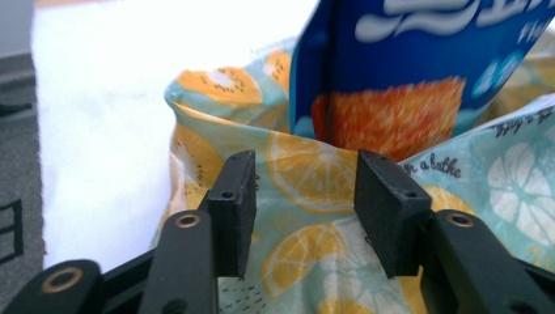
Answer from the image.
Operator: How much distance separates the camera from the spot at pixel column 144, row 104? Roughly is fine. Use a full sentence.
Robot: The z-distance from the camera to the spot at pixel column 144, row 104 is 249 mm.
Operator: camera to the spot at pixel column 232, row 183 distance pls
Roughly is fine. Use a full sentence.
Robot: The depth of the spot at pixel column 232, row 183 is 80 mm.
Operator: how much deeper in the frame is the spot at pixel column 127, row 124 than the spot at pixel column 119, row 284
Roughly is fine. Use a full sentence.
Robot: Subtracting the depth of the spot at pixel column 119, row 284 from that of the spot at pixel column 127, row 124 gives 168 mm.
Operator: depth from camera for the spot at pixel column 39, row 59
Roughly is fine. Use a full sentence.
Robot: The distance between the camera and the spot at pixel column 39, row 59 comes out to 282 mm.
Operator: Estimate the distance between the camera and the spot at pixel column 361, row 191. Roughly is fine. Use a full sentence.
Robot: The range from the camera to the spot at pixel column 361, row 191 is 97 mm.
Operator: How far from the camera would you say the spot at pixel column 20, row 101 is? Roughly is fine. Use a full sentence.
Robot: From where the picture was taken, the spot at pixel column 20, row 101 is about 1111 mm away.
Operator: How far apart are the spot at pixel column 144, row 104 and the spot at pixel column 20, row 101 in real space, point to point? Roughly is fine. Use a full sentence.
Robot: The real-world distance between the spot at pixel column 144, row 104 and the spot at pixel column 20, row 101 is approximately 1258 mm.
